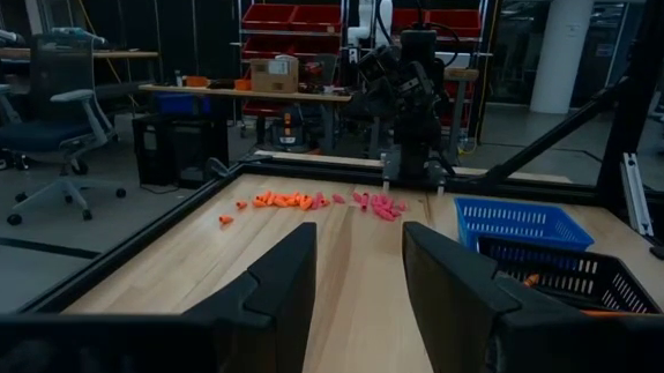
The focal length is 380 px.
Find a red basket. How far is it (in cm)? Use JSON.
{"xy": [313, 17], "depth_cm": 367.2}
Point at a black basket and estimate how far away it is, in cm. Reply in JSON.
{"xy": [588, 278], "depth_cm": 43.1}
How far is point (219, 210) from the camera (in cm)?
62.8
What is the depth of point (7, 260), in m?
1.914
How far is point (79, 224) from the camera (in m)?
2.316
